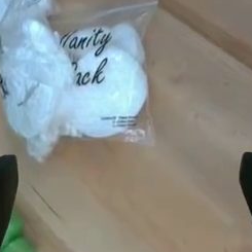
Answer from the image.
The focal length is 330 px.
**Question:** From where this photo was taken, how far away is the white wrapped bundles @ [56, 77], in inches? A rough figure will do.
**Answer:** approximately 8 in

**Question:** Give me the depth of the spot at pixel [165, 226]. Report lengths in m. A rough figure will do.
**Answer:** approximately 0.23 m

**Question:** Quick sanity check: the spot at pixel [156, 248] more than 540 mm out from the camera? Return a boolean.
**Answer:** false

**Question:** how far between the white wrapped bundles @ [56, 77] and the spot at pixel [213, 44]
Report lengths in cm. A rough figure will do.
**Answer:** approximately 11 cm

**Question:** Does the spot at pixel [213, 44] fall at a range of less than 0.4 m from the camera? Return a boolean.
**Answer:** true

